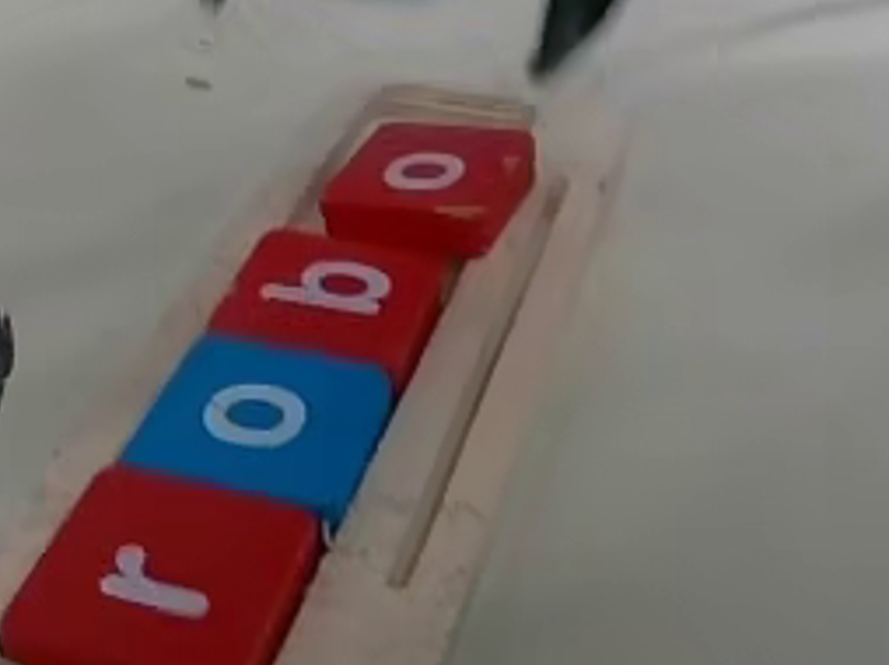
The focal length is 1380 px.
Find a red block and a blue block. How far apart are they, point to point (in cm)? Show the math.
Red block: pixel (159, 596), depth ~ 17.6 cm
Blue block: pixel (267, 421), depth ~ 20.3 cm
Offset in the image plane ~ 2.3 cm
Depth offset = 20.3 - 17.6 = 2.7 cm
Straight-line distance = sqrt(offset in the image plane**2 + depth offset**2) = sqrt(2.3**2 + 2.7**2) = 3.5 cm
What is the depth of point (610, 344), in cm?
24.7
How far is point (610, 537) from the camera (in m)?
0.206
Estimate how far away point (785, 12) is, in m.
0.366
